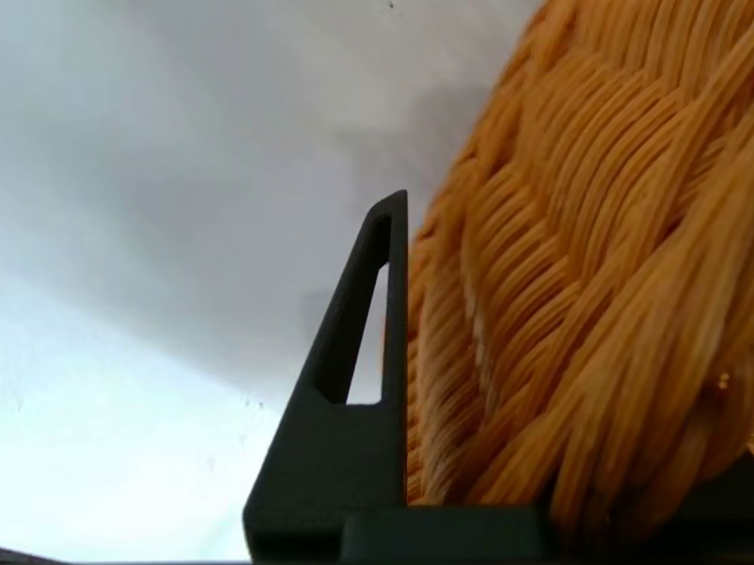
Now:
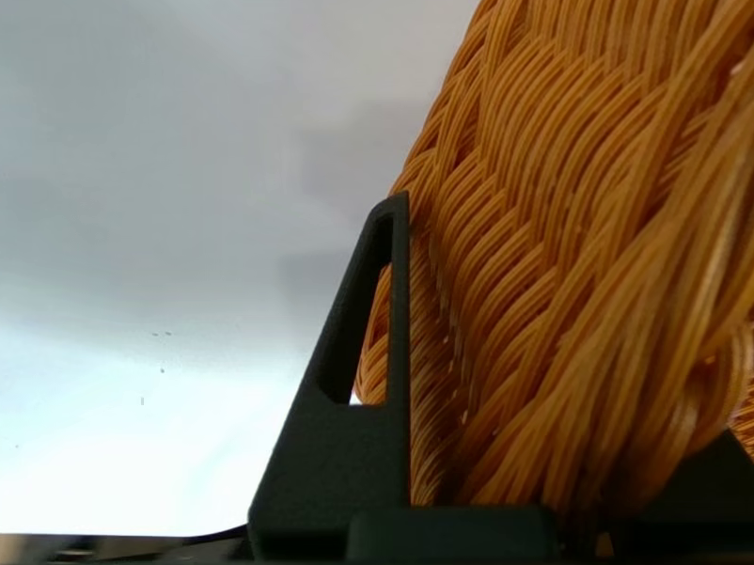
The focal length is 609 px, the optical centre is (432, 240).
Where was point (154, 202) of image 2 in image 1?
[303, 280]
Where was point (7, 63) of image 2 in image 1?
[214, 112]
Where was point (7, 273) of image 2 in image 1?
[130, 315]
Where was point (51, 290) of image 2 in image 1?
[166, 341]
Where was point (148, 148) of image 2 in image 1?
[319, 226]
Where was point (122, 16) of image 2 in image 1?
[349, 91]
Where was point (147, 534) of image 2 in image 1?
out of view
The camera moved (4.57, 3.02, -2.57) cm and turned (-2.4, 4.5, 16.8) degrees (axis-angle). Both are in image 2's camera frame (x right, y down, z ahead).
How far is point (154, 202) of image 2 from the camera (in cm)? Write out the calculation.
Match in image 1: (303, 280)
Lens distortion: small
Corrected for the turn = (303, 280) rotated by (2.4, -4.5, -16.8) degrees = (267, 298)
Disparity in x = 267 − 154 = 113 px
Pixels from centre = 267 − 432 = -165 px
Depth = (focal length × move right − pixels from centre × move ahead) ÷ disparity = (609 × 4.57 − (-165) × (-2.57)) ÷ 113 = (2783.13 − 424.05) ÷ 113 = 2359.08 ÷ 113 = 20.9 cm
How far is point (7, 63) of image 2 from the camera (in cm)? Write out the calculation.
Match in image 1: (214, 112)
Lens distortion: small
Corrected for the turn = (214, 112) rotated by (2.4, -4.5, -16.8) degrees = (124, 159)
Disparity in x = 124 − 7 = 117 px
Pixels from centre = 124 − 432 = -308 px
Depth = (focal length × move right − pixels from centre × move ahead) ÷ disparity = (609 × 4.57 − (-308) × (-2.57)) ÷ 117 = (2783.13 − 791.56) ÷ 117 = 1991.57 ÷ 117 = 17.0 cm
